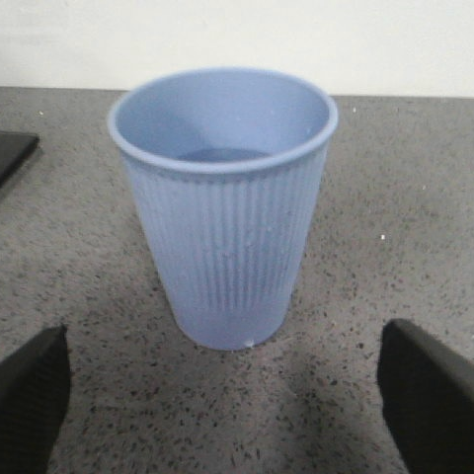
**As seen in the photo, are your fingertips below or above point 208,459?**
The fingertips appear above point 208,459 in the photo.

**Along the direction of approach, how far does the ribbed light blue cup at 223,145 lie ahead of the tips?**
11.2 cm from the fingertips.

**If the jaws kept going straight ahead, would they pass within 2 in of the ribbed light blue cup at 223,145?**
yep

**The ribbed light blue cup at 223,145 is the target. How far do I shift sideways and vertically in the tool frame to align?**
Move the gripper 0.1 cm left and 3.0 cm up.

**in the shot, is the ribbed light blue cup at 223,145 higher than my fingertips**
Yep.

